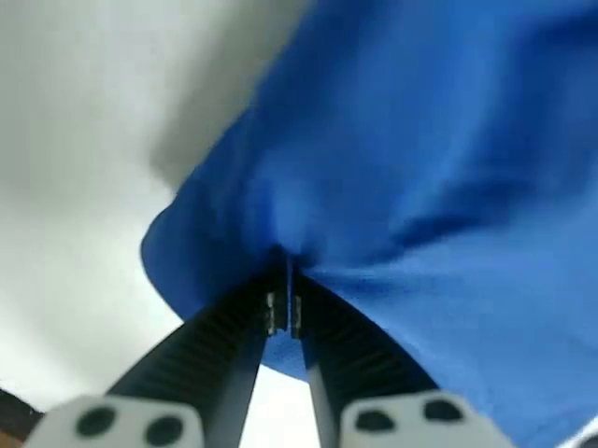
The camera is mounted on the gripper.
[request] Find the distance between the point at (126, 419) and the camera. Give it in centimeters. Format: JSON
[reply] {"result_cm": 7.1}
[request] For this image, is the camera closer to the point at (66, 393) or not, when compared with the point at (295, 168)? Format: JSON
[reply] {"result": false}
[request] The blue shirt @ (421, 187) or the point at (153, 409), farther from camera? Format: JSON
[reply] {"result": "blue shirt @ (421, 187)"}
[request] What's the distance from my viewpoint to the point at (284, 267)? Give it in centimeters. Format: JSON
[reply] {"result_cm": 13.5}
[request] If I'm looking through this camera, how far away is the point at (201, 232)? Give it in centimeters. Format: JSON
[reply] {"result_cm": 13.3}
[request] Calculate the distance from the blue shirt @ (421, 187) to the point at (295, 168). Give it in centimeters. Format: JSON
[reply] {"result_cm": 3.7}
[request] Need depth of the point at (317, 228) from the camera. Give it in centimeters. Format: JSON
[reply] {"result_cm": 13.1}
